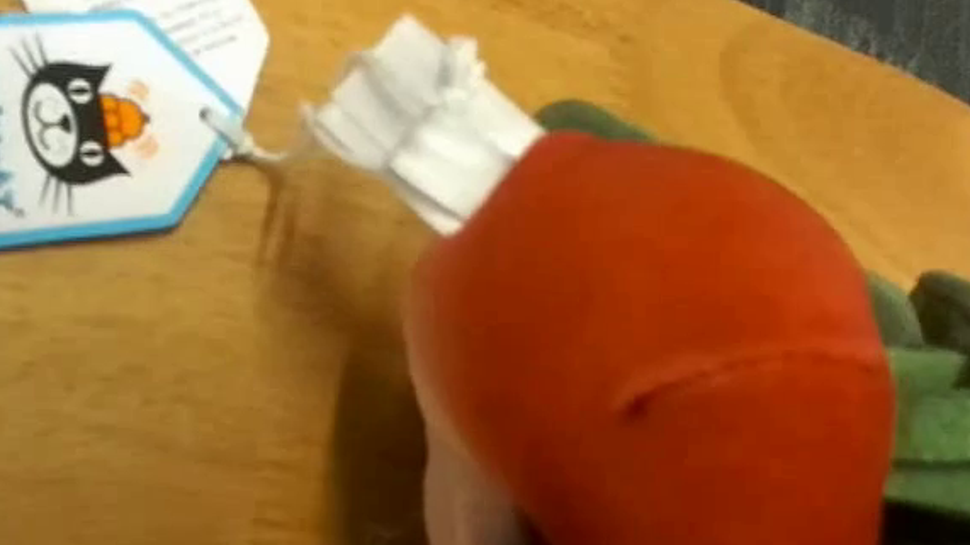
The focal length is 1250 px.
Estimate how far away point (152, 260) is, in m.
0.191
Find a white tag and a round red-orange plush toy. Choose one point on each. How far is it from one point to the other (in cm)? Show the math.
White tag: at (46, 146), depth ≈ 18.2 cm
Round red-orange plush toy: at (651, 367), depth ≈ 13.1 cm
Offset in the image plane ≈ 8.7 cm
Depth offset = 18.2 - 13.1 = 5.1 cm
Straight-line distance = √(offset in the image plane² + depth offset²) = √(8.7² + 5.1²) = 10.1 cm
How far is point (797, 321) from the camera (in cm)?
13.3
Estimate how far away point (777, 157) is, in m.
0.249
